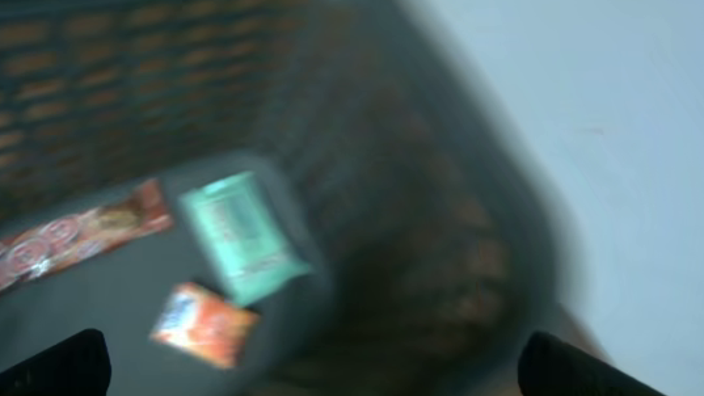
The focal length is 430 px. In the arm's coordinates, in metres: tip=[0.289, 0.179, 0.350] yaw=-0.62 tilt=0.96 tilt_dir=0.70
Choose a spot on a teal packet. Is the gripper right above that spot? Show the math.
Teal packet: at (248, 251)
Where the gripper would land: (181, 394)
Gap right in the picture: about 0.045 m
Gap up in the picture: about 0.130 m
Picture right, in the arm's axes = (cos(yaw), sin(yaw)) = (cos(-0.62), sin(-0.62)) = (0.814, -0.581)
Picture up, in the arm's axes = (-sin(yaw), cos(yaw)) = (0.581, 0.814)
Move = gap right * picture right + gap up * picture up = 0.045 * (0.814, -0.581) + 0.130 * (0.581, 0.814) = (0.112, 0.080) m
Target = tip + move = (0.289, 0.179) + (0.112, 0.080) = (0.401, 0.259) m
Distance to move = sqrt(0.112^2 + 0.080^2) = 0.138 m
Lined up (within 0.02 m)? 0.138 >= 0.02, so no
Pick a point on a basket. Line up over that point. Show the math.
Basket: at (85, 80)
Where the gripper would land: (181, 394)
Gap right in the picture: about -0.103 m
Gap up in the picture: about 0.191 m
Picture right, in the arm's axes = (cos(yaw), sin(yaw)) = (cos(-0.62), sin(-0.62)) = (0.814, -0.581)
Picture up, in the arm's axes = (-sin(yaw), cos(yaw)) = (0.581, 0.814)
Move = gap right * picture right + gap up * picture up = -0.103 * (0.814, -0.581) + 0.191 * (0.581, 0.814) = (0.027, 0.215) m
Target = tip + move = (0.289, 0.179) + (0.027, 0.215) = (0.316, 0.394) m
Distance to move = sqrt(0.027^2 + 0.215^2) = 0.217 m
Already lined up (within 0.02 m)? 0.217 >= 0.02, so no
